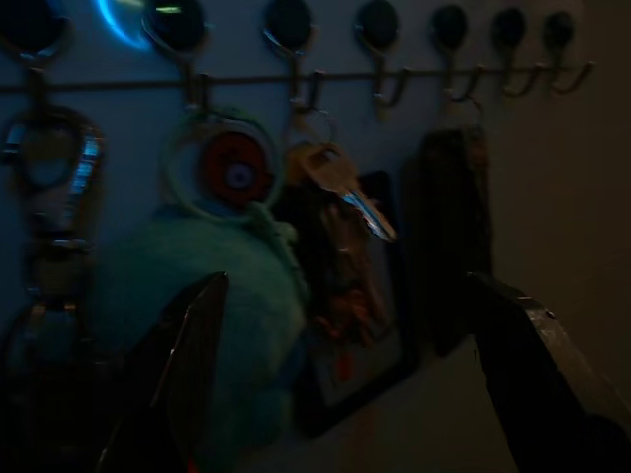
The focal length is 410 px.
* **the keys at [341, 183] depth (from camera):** 16.9 cm.
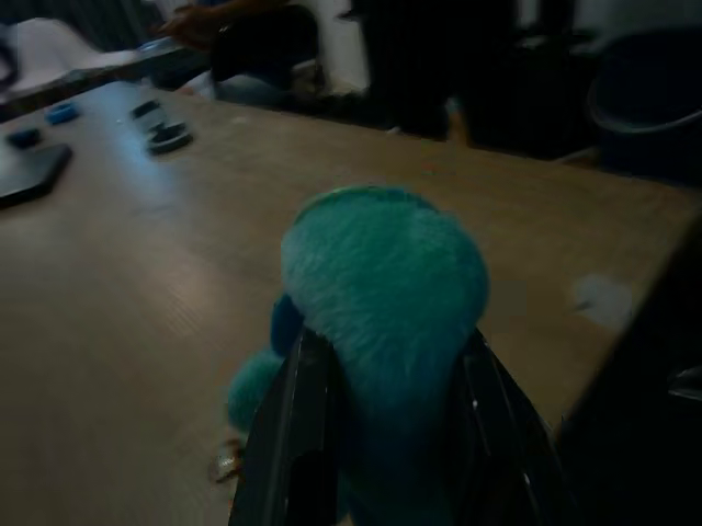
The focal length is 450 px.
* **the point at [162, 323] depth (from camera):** 31.2 cm.
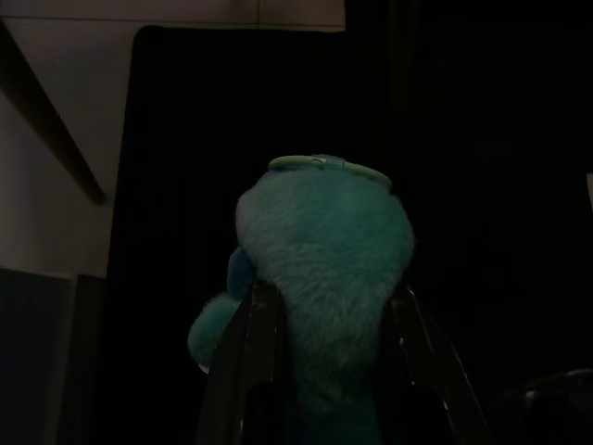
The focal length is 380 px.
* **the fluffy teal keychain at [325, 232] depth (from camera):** 8.7 cm.
